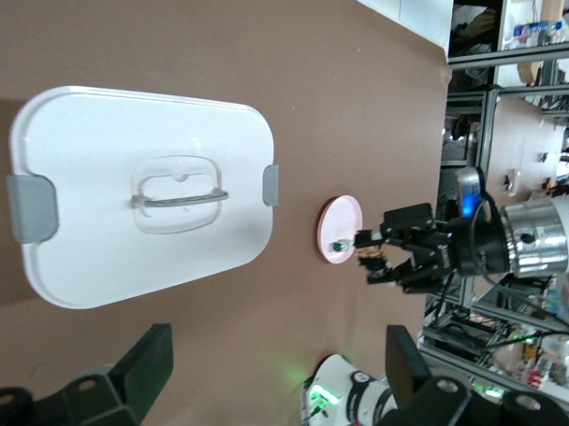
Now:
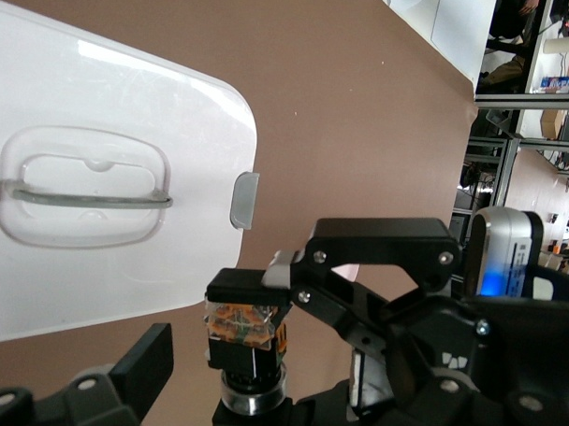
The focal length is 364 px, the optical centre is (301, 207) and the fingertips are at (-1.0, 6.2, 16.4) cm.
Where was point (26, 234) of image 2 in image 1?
[147, 227]
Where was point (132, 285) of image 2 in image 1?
[209, 252]
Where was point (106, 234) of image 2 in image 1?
[190, 221]
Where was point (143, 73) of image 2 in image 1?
[196, 112]
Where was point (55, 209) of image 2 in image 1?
[162, 209]
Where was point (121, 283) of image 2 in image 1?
[203, 252]
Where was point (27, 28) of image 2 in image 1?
[132, 103]
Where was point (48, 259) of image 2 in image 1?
[161, 241]
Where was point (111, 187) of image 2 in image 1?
[189, 190]
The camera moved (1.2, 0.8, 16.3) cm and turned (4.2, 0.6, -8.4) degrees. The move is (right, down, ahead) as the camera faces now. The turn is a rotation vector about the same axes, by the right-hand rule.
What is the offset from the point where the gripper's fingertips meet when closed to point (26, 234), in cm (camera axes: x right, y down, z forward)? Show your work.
Match in image 1: (147, 227)
Lens distortion: small
With the camera's turn undone = (147, 227) rotated by (-4.2, -0.6, 8.4) degrees = (139, 231)
Shift in x = 139 - 26 = 113 px
Pixels from centre = 139 - 301 = -162 px
Depth = (focal length * move right - pixels from centre * move ahead) / shift = (364 * 1.2 - (-162) * 16.3) / 113 = (436.8 - (-2640.6)) / 113 = 3077.4 / 113 = 27.2 cm
Right of the camera ≈ -20.8 cm
Down from the camera ≈ 2.1 cm
Offset = (right, down, depth) - fingertips = (-20.8, 2.1, 27.2) - (-1.0, 6.2, 16.4) = (-19.8, -4.1, 10.8) cm
Is that point where the fingertips would close? no
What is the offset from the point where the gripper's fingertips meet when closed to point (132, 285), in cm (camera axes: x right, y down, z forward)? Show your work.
Match in image 1: (209, 252)
Lens distortion: small
With the camera's turn undone = (209, 252) rotated by (-4.2, -0.6, 8.4) degrees = (196, 265)
Shift in x = 196 - 132 = 64 px
Pixels from centre = 196 - 301 = -105 px
Depth = (focal length * move right - pixels from centre * move ahead) / shift = (364 * 1.2 - (-105) * 16.3) / 64 = (436.8 - (-1711.5)) / 64 = 2148.3 / 64 = 33.6 cm
Right of the camera = (x - centre x) * depth / focal length = (132 - 301) * 33.6 / 364 = -15.6 cm
Down from the camera = (y - centre y) * depth / focal length = (285 - 207) * 33.6 / 364 = 7.2 cm
Offset = (right, down, depth) - fingertips = (-15.6, 7.2, 33.6) - (-1.0, 6.2, 16.4) = (-14.6, 1.0, 17.2) cm
Is that point where the fingertips would close? no
